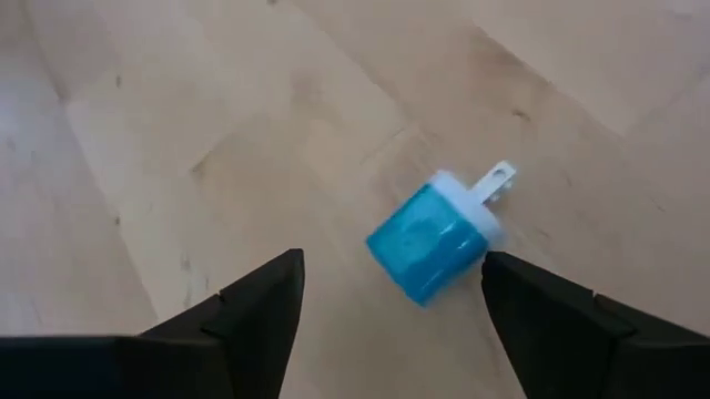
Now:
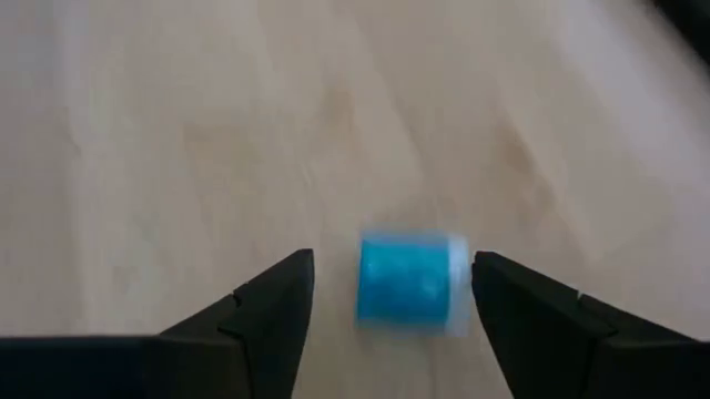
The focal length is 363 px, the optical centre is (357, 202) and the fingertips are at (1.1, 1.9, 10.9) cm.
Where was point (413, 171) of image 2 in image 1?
[394, 119]
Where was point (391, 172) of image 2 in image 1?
[372, 131]
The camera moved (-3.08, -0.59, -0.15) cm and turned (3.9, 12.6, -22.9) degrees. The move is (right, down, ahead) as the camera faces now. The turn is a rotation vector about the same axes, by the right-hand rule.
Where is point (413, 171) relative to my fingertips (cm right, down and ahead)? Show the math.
Match in image 1: (394, 119)
Lens distortion: small
With the camera's turn undone = (394, 119) rotated by (-3.9, -12.6, 22.9) degrees = (340, 149)
Disparity in x = 340 - 413 = -73 px
Pixels from centre = 340 - 357 = -17 px
Depth = (focal length * move right - pixels from centre * move ahead) / disparity = (363 * (-3.08) - (-17) * (-0.15)) / (-73) = (-1118.04 - 2.55) / (-73) = -1120.59 / (-73) = 15.4 cm
Right of the camera = (x - centre x) * depth / focal length = (413 - 357) * 15.4 / 363 = 2.4 cm
Down from the camera = (y - centre y) * depth / focal length = (171 - 202) * 15.4 / 363 = -1.3 cm
From the fingertips = (right, down, depth) - fingertips = (2.4, -1.3, 15.4) - (1.1, 1.9, 10.9) = (1.3, -3.2, 4.5) cm
If I closed now, would that point be between the fingertips? no
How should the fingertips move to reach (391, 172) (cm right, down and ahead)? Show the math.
Match in image 1: (372, 131)
Lens distortion: small
With the camera's turn undone = (372, 131) rotated by (-3.9, -12.6, 22.9) degrees = (316, 151)
Disparity in x = 316 - 391 = -75 px
Pixels from centre = 316 - 357 = -41 px
Depth = (focal length * move right - pixels from centre * move ahead) / disparity = (363 * (-3.08) - (-41) * (-0.15)) / (-75) = (-1118.04 - 6.15) / (-75) = -1124.19 / (-75) = 15.0 cm
Right of the camera = (x - centre x) * depth / focal length = (391 - 357) * 15.0 / 363 = 1.4 cm
Down from the camera = (y - centre y) * depth / focal length = (172 - 202) * 15.0 / 363 = -1.2 cm
From the fingertips = (right, down, depth) - fingertips = (1.4, -1.2, 15.0) - (1.1, 1.9, 10.9) = (0.3, -3.1, 4.1) cm
If I closed now, would that point be between the fingertips? no
